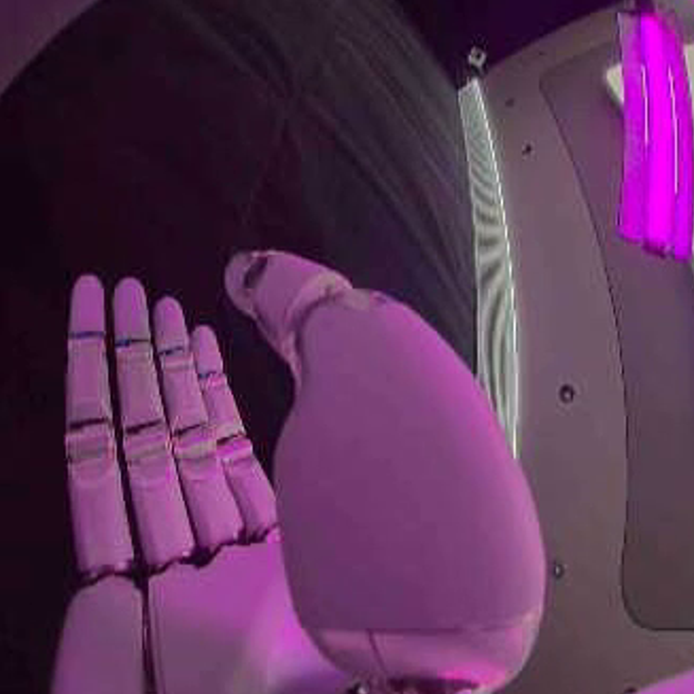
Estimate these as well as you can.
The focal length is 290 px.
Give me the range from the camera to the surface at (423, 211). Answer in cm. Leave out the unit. 130.9
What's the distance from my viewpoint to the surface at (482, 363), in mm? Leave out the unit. 1520
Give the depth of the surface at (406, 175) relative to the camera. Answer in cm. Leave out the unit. 124.3
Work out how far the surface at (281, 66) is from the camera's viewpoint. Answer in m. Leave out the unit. 0.802
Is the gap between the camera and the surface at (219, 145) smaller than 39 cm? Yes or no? no
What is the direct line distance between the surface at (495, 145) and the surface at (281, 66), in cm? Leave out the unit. 182.1
